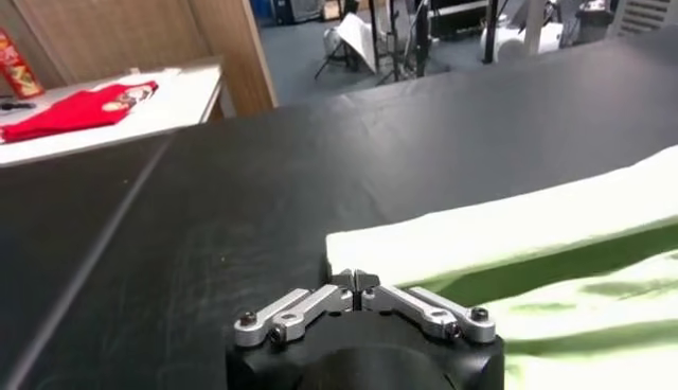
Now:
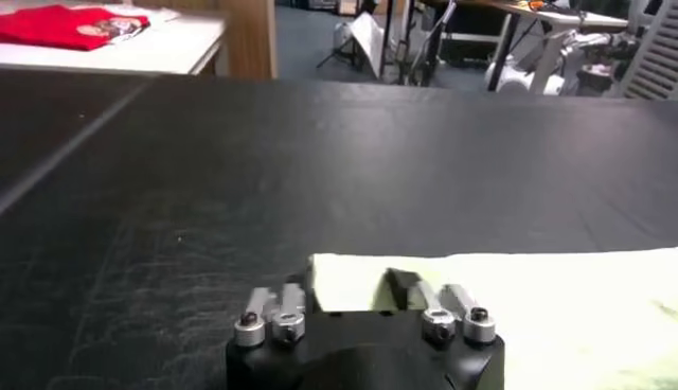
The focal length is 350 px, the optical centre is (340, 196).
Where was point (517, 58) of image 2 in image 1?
[510, 16]
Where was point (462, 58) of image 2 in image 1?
[454, 31]
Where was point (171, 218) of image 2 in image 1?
[213, 245]
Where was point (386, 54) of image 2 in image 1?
[377, 48]
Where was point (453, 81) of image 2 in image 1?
[449, 56]
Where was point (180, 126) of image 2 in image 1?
[204, 170]
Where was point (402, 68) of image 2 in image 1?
[395, 58]
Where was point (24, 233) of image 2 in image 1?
[111, 279]
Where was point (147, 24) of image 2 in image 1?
[156, 87]
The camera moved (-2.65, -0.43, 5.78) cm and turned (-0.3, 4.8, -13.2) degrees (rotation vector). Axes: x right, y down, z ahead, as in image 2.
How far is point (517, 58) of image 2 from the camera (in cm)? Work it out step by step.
In image 1: (510, 16)
Lens distortion: small
With the camera's turn undone = (510, 16) rotated by (0.3, -4.8, 13.2) degrees = (510, 60)
Parallax in x = 510 − 517 = -7 px, too small to triangulate
Depth by eye ≈ 298.8 cm
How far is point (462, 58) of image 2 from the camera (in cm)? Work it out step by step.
In image 1: (454, 31)
Lens distortion: small
With the camera's turn undone = (454, 31) rotated by (0.3, -4.8, 13.2) degrees = (456, 60)
Parallax in x = 456 − 462 = -6 px, too small to triangulate
Depth by eye ≈ 375.3 cm
